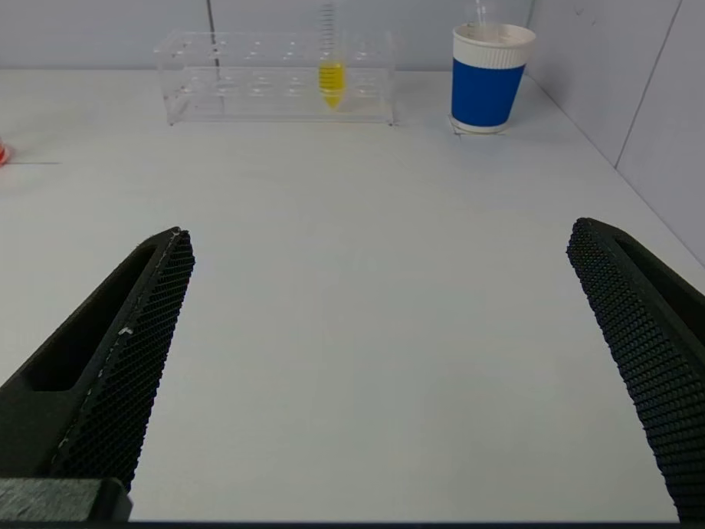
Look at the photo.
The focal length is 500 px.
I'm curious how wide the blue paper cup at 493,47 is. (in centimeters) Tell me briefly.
The physical width of the blue paper cup at 493,47 comes out to 6.2 cm.

